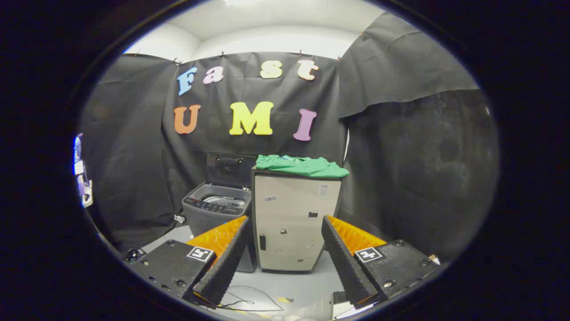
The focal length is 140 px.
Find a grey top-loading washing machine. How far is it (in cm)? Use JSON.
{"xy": [216, 209], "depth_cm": 55.2}
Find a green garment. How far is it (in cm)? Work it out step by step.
Location: (303, 165)
Endpoints: (255, 165), (345, 168)
Span in the image = sqrt((345 - 255)**2 + (168 - 165)**2) = 90 px
Physical span ~ 37.5 cm
Distance = focal length * physical span / span in the image = 140 * 37.5 / 90 = 58.3 cm
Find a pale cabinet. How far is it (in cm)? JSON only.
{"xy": [291, 223], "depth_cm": 59.9}
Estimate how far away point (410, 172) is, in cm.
48.4
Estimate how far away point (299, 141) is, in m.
1.171
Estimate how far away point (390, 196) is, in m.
0.624
